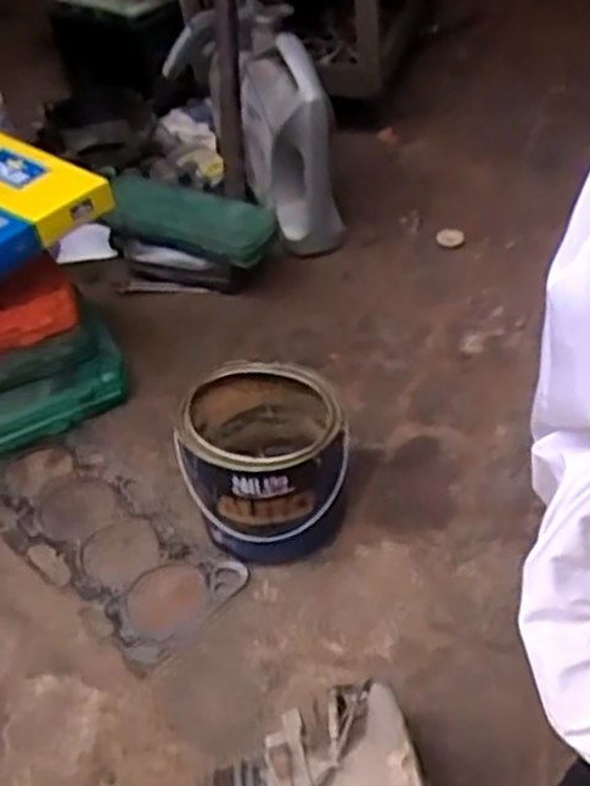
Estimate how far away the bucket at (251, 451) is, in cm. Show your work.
Endpoints: (261, 361), (261, 564)
True size ≈ 20.7 cm
Size in pixels = 564 − 361 = 203 px
Focal length ≈ 840 px
Depth = focal length × true size ÷ size in pixels = 840 × 20.7 ÷ 203 = 85.7 cm
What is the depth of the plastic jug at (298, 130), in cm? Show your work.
Endpoints: (276, 32), (303, 256)
True size ≈ 32.3 cm
Size in pixels = √((303 − 276)² + (256 − 32)²) = 226 px
Depth = focal length × true size ÷ size in pixels = 840 × 32.3 ÷ 226 = 120.1 cm
